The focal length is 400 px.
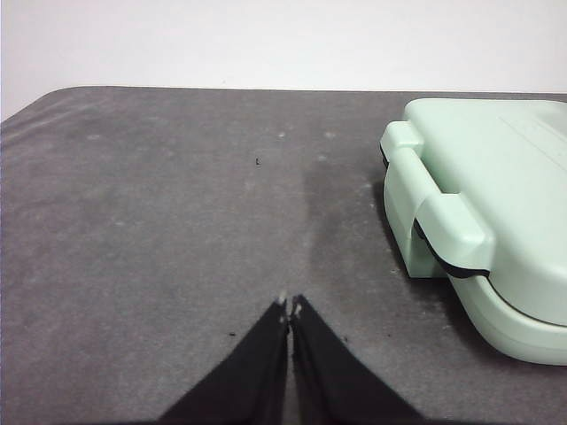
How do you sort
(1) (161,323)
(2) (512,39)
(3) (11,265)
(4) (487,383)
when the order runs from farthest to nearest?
(2) (512,39), (3) (11,265), (1) (161,323), (4) (487,383)

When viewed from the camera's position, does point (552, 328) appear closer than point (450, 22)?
Yes

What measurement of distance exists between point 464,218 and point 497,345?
0.072 metres

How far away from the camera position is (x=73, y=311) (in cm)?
27.1

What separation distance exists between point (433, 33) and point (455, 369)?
22.85 inches

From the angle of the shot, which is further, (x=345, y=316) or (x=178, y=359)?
(x=345, y=316)

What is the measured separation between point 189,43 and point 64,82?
0.221m

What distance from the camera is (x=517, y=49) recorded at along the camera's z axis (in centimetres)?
67.2

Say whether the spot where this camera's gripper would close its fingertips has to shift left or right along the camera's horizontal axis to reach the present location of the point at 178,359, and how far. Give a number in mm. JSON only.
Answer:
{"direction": "left", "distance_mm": 68}

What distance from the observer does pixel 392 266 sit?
315 mm

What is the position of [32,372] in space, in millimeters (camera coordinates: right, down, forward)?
(-149, 92, 232)

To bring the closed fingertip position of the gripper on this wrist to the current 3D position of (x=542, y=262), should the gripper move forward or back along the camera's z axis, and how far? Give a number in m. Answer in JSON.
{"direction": "forward", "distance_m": 0.067}

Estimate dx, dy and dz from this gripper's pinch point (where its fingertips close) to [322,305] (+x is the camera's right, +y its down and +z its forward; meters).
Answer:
(0.021, 0.035, 0.156)

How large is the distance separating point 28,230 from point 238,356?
33.2cm

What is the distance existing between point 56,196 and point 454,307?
1.199ft

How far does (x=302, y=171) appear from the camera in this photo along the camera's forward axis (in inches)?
17.45

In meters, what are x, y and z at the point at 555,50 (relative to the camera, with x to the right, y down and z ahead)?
(0.444, -0.272, 0.675)

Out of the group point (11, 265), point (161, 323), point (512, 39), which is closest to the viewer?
point (161, 323)

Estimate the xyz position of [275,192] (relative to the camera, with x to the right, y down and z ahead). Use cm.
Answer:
(-1.5, -2.1, 40.4)

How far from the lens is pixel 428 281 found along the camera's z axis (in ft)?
0.990

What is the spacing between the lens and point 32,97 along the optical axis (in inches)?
26.88

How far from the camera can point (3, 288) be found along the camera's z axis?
28.7 cm

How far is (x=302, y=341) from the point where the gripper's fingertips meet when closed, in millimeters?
29

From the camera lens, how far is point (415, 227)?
265 mm

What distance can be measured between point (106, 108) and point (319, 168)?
13.86 inches

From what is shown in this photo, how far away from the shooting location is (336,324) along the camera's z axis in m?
0.266

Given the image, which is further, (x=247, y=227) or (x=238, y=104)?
(x=238, y=104)
